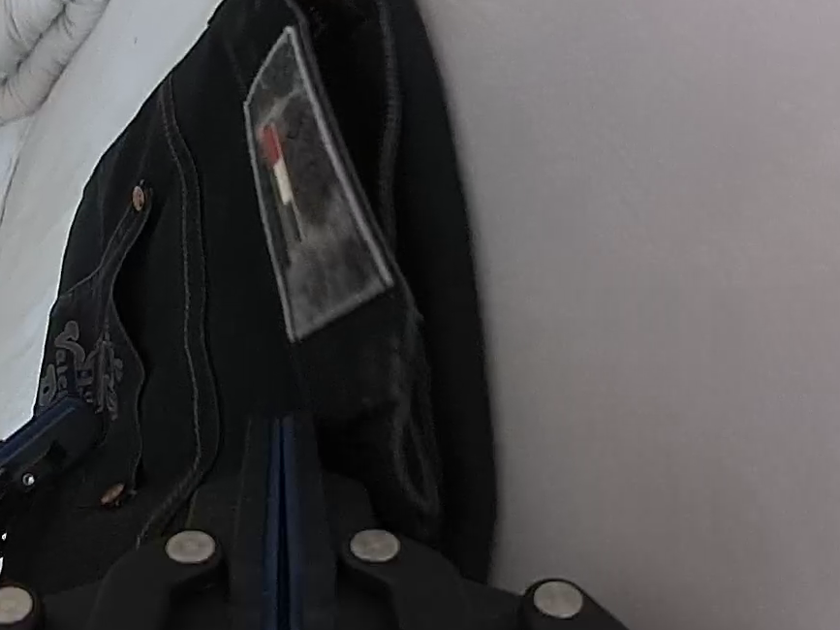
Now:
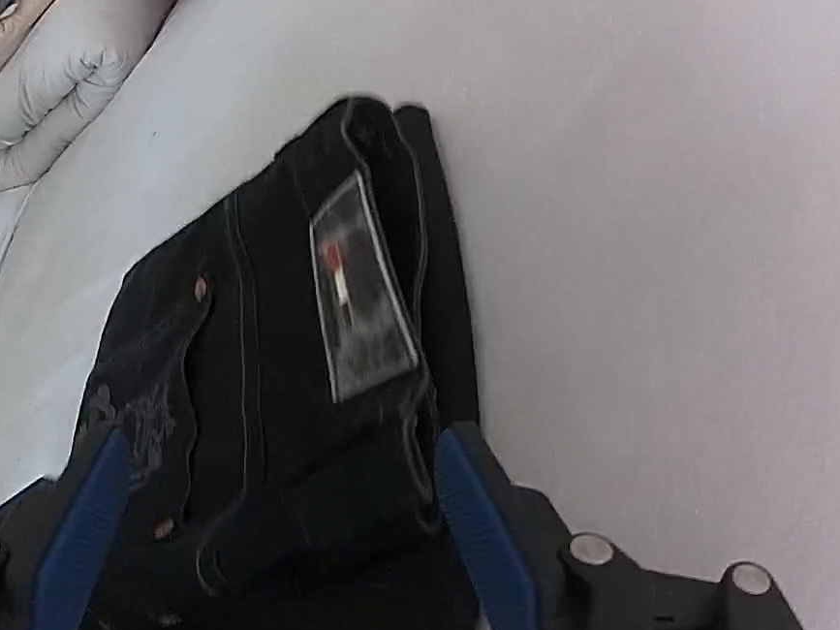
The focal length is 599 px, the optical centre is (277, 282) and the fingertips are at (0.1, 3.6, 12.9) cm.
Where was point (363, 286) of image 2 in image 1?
[310, 179]
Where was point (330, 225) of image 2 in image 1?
[265, 100]
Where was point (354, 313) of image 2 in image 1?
[301, 217]
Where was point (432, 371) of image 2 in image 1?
[416, 294]
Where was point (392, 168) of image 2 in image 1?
[357, 23]
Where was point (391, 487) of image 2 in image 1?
[375, 454]
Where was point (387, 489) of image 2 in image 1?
[369, 458]
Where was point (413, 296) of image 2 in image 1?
[380, 189]
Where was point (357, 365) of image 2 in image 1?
[312, 290]
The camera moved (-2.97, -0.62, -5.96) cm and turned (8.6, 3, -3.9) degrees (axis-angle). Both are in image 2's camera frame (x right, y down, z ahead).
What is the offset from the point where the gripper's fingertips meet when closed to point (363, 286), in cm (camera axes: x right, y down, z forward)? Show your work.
Same point in image 1: (310, 179)
Lens distortion: small
With the camera's turn undone = (310, 179) rotated by (-8.6, -3, 3.9) degrees = (282, 271)
Disparity in x = 282 - 363 = -81 px
Pixels from centre = 282 - 277 = 5 px
Depth = (focal length * move right - pixels from centre * move ahead) / disparity = (599 * (-2.97) - 5 * (-5.96)) / (-81) = (-1779.03 - (-29.8)) / (-81) = -1749.23 / (-81) = 21.6 cm
Right of the camera = (x - centre x) * depth / focal length = (363 - 277) * 21.6 / 599 = 3.1 cm
Down from the camera = (y - centre y) * depth / focal length = (286 - 282) * 21.6 / 599 = 0.1 cm
From the fingertips = (right, down, depth) - fingertips = (3.1, 0.1, 21.6) - (0.1, 3.6, 12.9) = (3.0, -3.5, 8.7) cm
Would closing now pinch that exact spot? no
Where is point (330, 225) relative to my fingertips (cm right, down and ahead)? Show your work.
Same point in image 1: (265, 100)
Lens distortion: small
With the camera's turn undone = (265, 100) rotated by (-8.6, -3, 3.9) degrees = (243, 193)
Disparity in x = 243 - 330 = -87 px
Pixels from centre = 243 - 277 = -34 px
Depth = (focal length * move right - pixels from centre * move ahead) / disparity = (599 * (-2.97) - (-34) * (-5.96)) / (-87) = (-1779.03 - 202.64) / (-87) = -1981.67 / (-87) = 22.8 cm
Right of the camera = (x - centre x) * depth / focal length = (330 - 277) * 22.8 / 599 = 2.0 cm
Down from the camera = (y - centre y) * depth / focal length = (225 - 282) * 22.8 / 599 = -2.2 cm
From the fingertips = (right, down, depth) - fingertips = (2.0, -2.2, 22.8) - (0.1, 3.6, 12.9) = (1.9, -5.8, 9.9) cm
Would closing now pinch that exact spot? no
